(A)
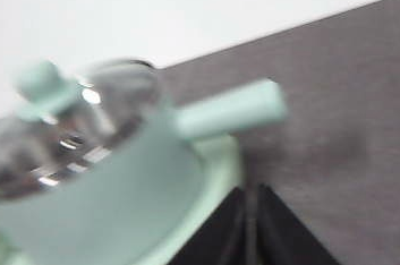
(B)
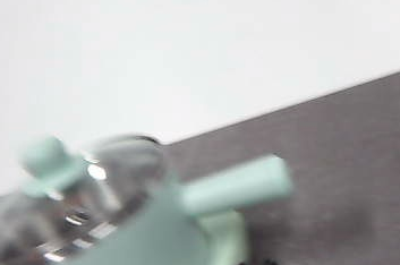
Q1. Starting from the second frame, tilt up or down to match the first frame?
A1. Down.

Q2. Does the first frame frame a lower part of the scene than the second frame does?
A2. Yes.

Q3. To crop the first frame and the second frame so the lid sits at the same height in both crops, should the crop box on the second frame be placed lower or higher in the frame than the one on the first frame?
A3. Lower.

